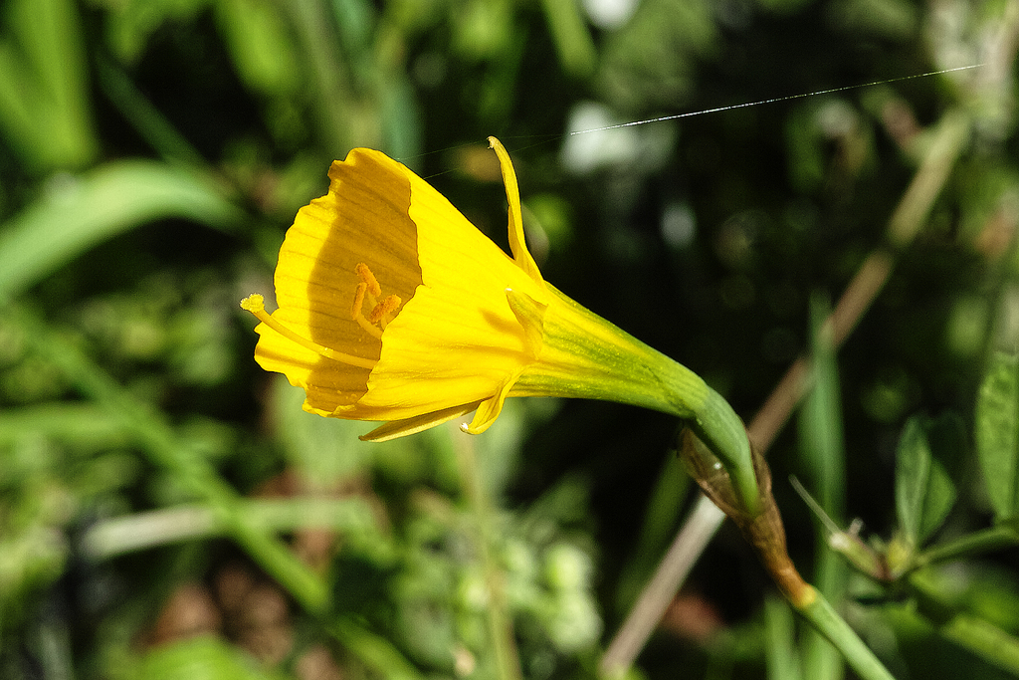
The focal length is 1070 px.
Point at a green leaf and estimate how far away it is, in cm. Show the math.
Pixel: (927, 474)
Edges: (912, 547), (938, 417)
Size in pixels = √((938 - 912)² + (547 - 417)²) = 133 px
Physical size ≈ 1.0 cm
Depth = focal length · physical size / size in pixels = 1070 · 1.0 / 133 = 8.0 cm
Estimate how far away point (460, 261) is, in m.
0.071
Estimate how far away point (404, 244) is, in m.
0.076
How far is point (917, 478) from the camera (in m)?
0.085
